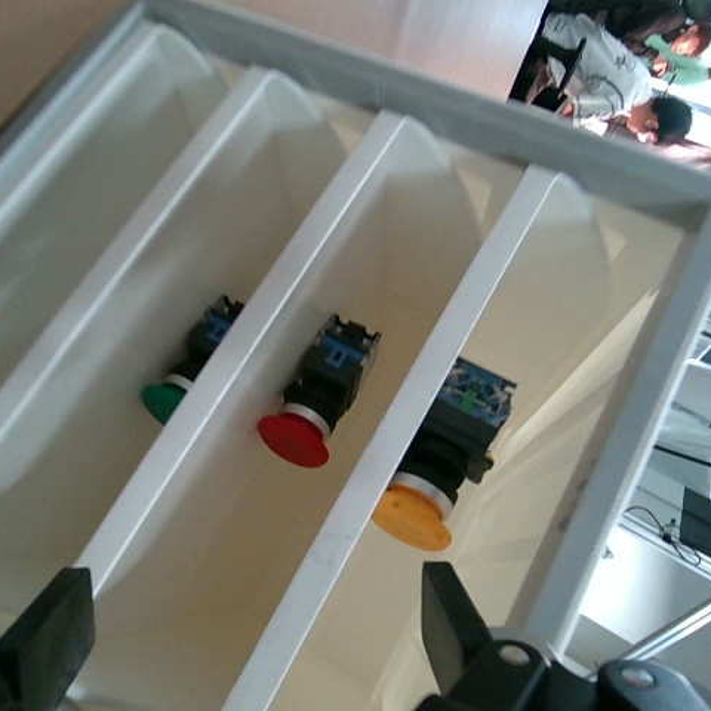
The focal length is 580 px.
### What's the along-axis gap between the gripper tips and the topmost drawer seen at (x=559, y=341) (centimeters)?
~16.7 cm

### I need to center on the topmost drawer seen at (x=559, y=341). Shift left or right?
Right

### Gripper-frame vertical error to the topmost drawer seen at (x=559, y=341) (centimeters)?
6.0 cm up

